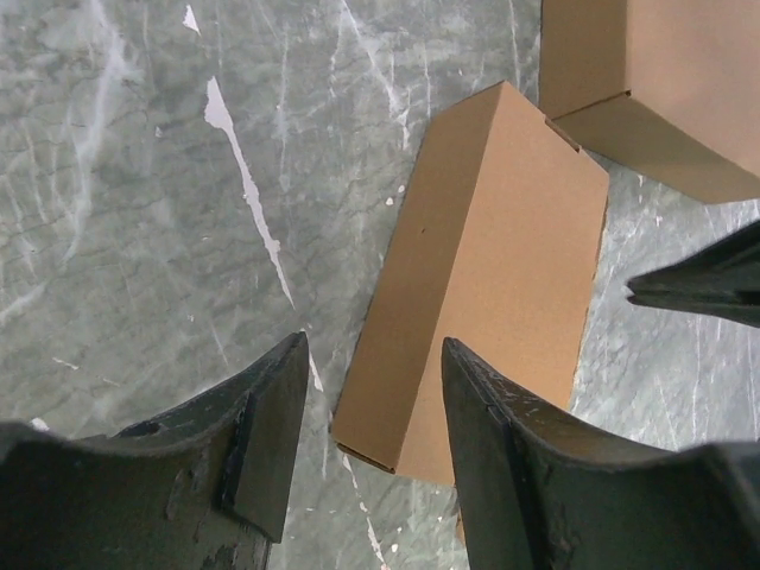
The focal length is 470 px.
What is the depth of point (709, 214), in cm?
45.3
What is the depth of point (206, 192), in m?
0.19
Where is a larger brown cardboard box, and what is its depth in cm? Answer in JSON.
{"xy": [489, 267], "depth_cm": 20.4}
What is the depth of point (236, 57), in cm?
19.9
